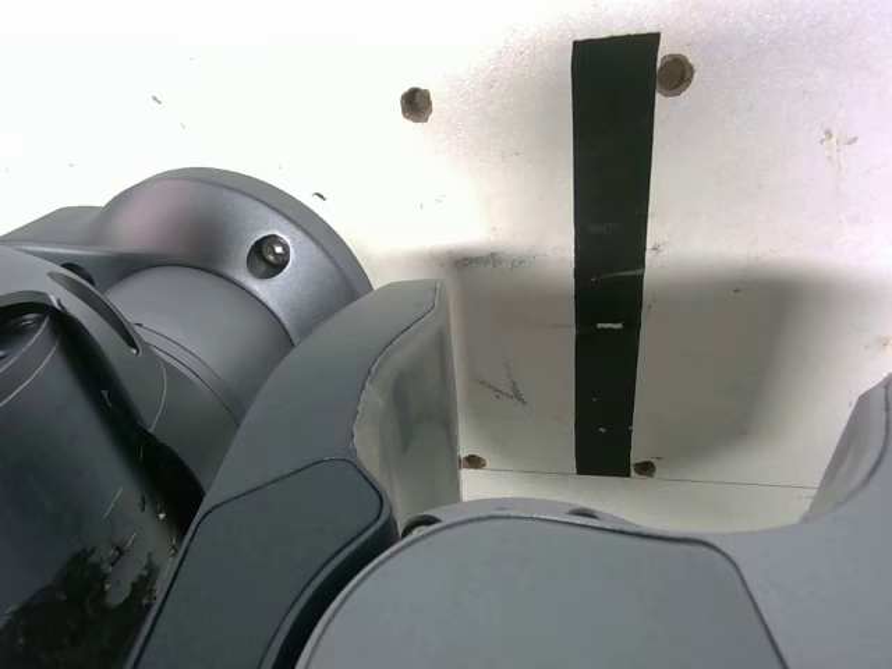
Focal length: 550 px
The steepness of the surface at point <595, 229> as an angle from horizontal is 1 deg.
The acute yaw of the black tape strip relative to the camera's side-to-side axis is 82 deg.
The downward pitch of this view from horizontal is 54 deg.
